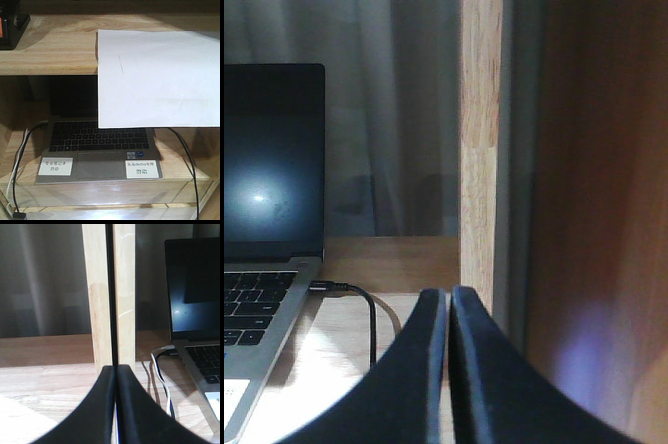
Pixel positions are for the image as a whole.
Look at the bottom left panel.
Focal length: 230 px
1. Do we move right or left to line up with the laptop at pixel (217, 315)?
I'd say right.
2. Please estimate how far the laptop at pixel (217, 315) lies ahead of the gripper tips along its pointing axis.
33.3 centimetres in the pointing direction.
